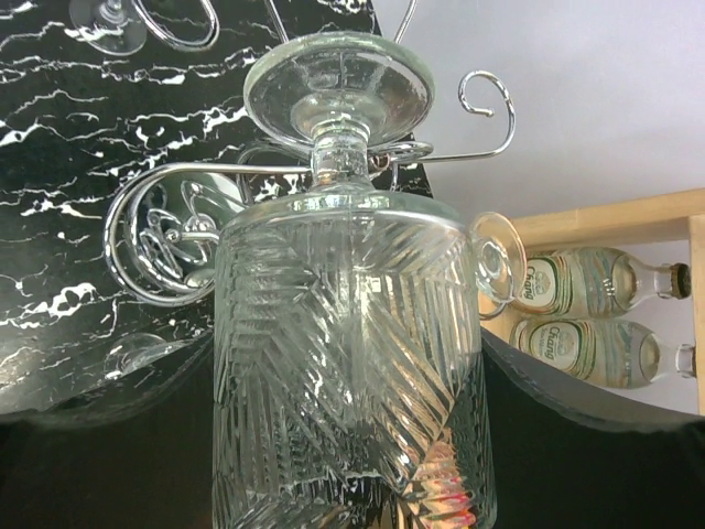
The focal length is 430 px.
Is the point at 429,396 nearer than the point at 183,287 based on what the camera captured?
Yes

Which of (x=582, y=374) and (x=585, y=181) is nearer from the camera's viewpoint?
(x=582, y=374)

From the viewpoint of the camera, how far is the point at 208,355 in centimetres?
9.8

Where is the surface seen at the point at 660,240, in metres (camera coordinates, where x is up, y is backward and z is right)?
(0.020, -0.295, 0.209)

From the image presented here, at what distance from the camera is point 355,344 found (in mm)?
83

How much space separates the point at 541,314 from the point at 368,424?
37.9 centimetres

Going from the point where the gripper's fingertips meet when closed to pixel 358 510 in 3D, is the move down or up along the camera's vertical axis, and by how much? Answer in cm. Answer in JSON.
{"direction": "down", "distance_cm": 2.4}

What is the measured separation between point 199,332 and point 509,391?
17.89 inches

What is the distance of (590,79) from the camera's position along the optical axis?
1.540ft

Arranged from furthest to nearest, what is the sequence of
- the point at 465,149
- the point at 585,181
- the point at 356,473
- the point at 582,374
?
1. the point at 465,149
2. the point at 585,181
3. the point at 582,374
4. the point at 356,473

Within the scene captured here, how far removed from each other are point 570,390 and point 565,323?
1.240 feet

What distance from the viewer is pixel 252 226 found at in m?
0.099

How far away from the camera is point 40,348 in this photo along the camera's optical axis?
403 millimetres

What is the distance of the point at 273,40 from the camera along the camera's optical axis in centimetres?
56.0

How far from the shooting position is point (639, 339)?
377mm

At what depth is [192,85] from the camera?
497 millimetres

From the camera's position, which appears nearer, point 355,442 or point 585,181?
point 355,442

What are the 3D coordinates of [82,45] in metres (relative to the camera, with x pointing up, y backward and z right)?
(0.228, -0.435, -0.280)

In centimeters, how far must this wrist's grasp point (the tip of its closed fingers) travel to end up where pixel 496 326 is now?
34.4

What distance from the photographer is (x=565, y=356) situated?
409 millimetres

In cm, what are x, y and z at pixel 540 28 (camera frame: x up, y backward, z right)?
(27.6, -48.9, 21.0)

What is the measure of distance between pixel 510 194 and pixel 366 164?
0.527 meters

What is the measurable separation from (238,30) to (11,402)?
47.4 centimetres

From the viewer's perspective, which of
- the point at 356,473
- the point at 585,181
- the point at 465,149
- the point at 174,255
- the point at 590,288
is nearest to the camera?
the point at 356,473

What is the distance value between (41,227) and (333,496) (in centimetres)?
45.3

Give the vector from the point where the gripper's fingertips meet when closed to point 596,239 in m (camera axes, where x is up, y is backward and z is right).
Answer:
(0.041, -0.167, 0.179)

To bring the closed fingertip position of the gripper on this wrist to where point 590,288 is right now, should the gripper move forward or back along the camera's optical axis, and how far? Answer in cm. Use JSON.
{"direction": "forward", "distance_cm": 22.2}
